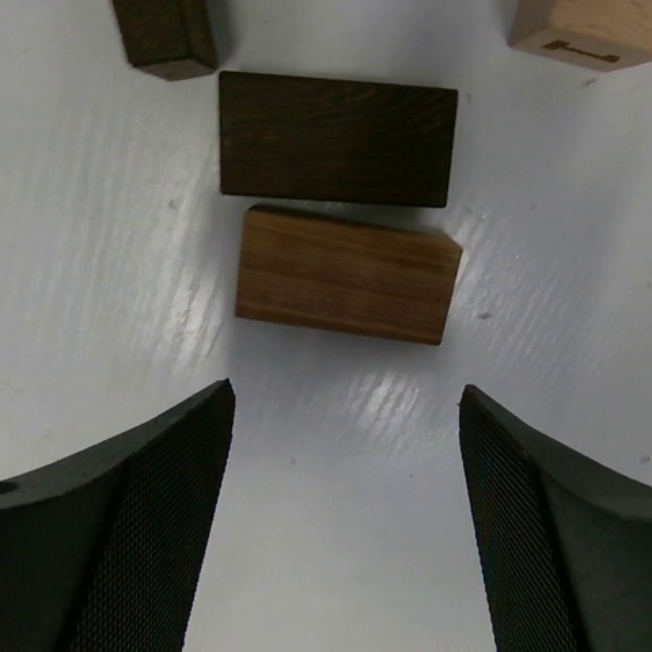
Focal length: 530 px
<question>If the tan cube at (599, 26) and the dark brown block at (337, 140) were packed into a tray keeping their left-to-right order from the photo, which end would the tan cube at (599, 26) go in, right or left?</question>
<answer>Right</answer>
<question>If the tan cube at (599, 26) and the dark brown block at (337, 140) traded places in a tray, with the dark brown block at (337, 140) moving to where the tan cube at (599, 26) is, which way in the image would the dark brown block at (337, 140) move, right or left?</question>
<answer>Right</answer>
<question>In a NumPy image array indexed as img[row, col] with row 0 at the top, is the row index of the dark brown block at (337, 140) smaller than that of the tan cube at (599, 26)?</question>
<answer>No</answer>
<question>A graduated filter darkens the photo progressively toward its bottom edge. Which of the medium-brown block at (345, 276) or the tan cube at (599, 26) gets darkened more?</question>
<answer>The medium-brown block</answer>
